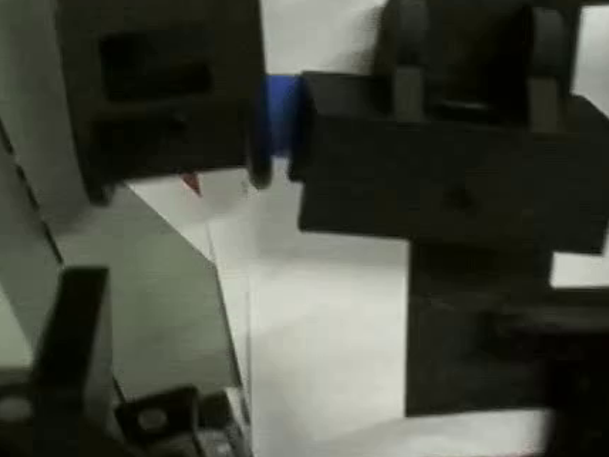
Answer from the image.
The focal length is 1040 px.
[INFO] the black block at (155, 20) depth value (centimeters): 22
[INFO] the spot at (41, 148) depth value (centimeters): 28
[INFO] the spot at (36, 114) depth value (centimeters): 27
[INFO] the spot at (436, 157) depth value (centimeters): 25
